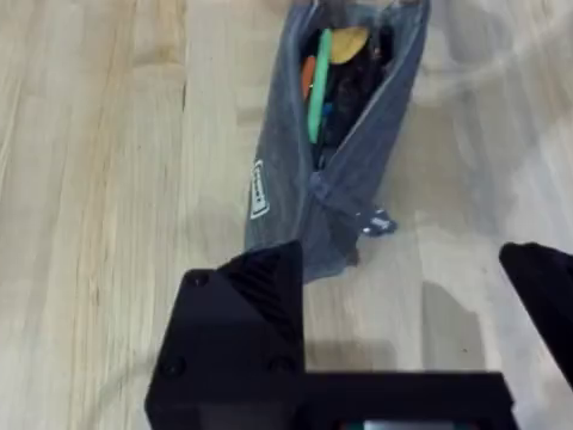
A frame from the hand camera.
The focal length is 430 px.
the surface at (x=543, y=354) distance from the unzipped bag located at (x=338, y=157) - 8.1 inches
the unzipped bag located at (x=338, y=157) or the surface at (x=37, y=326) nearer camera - the unzipped bag located at (x=338, y=157)
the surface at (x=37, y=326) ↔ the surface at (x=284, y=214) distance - 7.7 inches
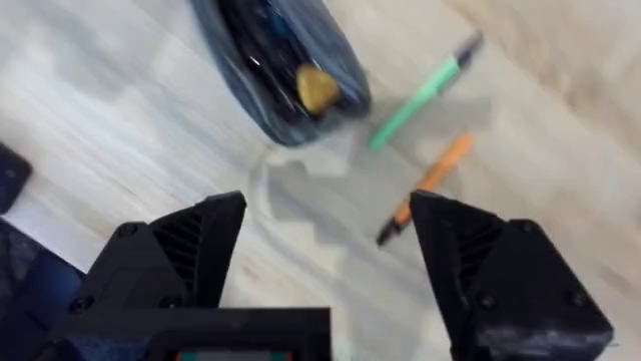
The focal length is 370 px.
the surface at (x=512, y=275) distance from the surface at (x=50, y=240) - 17.9 inches
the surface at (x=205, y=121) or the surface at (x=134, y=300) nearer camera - the surface at (x=134, y=300)
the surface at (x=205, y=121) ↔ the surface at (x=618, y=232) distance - 17.1 inches
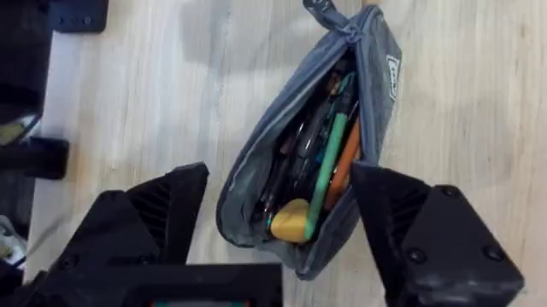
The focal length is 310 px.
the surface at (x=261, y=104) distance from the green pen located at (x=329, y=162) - 4.0 inches
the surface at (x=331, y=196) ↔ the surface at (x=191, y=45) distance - 8.7 inches
